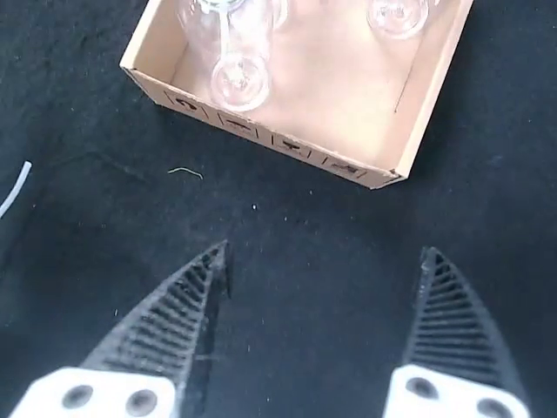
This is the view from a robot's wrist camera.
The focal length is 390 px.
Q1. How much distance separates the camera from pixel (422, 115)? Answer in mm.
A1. 202 millimetres

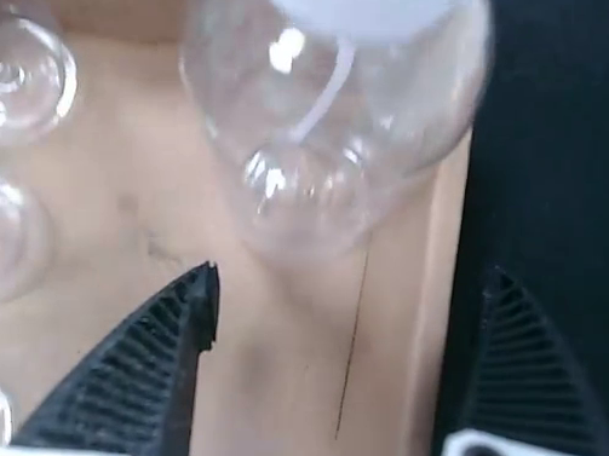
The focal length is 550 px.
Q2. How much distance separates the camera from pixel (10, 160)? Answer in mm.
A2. 150 millimetres

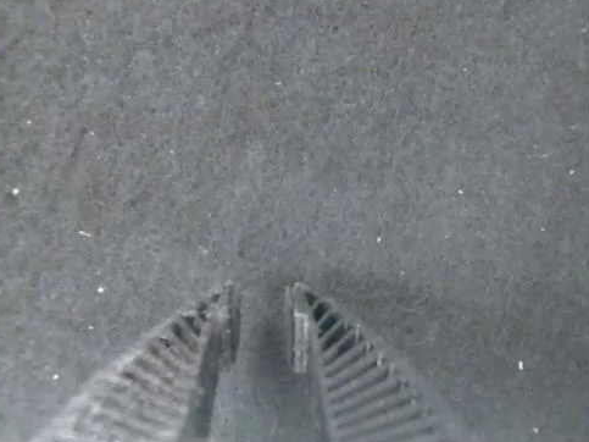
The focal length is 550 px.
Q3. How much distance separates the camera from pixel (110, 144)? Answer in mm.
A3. 140 millimetres

